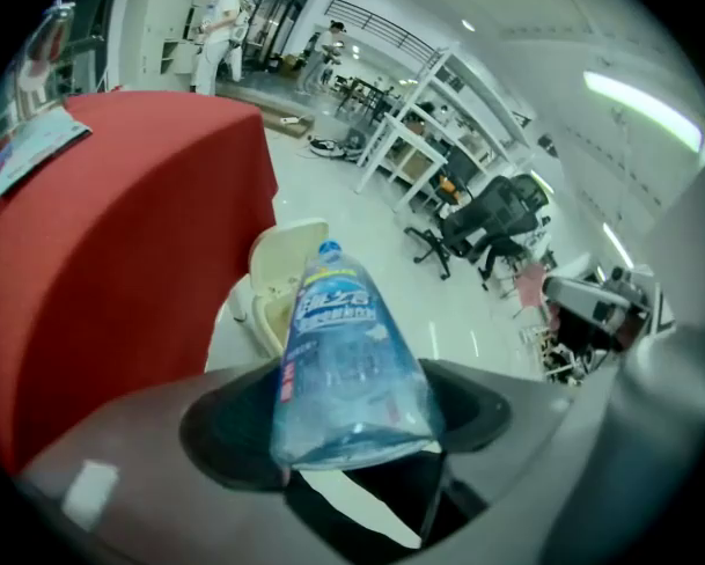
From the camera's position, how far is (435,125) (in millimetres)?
1555

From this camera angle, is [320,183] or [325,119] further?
[325,119]

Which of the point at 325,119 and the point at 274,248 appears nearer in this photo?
the point at 274,248

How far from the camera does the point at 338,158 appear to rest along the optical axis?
188.7cm

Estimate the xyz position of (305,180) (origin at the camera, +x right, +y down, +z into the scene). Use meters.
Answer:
(-0.420, -0.909, 1.375)

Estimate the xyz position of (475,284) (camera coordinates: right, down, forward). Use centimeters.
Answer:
(167.0, 3.6, 210.2)

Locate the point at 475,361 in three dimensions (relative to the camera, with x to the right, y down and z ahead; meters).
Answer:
(1.158, 0.760, 1.387)

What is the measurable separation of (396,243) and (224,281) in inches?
59.32

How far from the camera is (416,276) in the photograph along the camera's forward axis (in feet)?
4.879

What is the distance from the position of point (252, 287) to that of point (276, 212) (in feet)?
3.004

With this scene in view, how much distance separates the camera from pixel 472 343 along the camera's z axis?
58.64 inches

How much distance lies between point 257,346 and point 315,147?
2.007 metres

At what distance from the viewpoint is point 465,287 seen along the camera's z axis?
6.231 ft

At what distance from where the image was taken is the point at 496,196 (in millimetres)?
908

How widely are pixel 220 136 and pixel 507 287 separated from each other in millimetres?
4347

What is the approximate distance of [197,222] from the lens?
125 millimetres

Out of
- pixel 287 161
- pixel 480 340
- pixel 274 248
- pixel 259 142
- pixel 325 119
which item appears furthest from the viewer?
pixel 325 119

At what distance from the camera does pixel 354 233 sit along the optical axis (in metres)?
1.350

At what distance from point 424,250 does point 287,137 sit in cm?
207.5

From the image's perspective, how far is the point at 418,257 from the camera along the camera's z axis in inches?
60.93

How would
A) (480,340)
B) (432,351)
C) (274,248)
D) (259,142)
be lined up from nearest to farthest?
(259,142)
(274,248)
(432,351)
(480,340)

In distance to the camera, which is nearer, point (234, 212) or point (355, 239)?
point (234, 212)

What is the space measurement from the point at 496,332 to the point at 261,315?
8.518ft
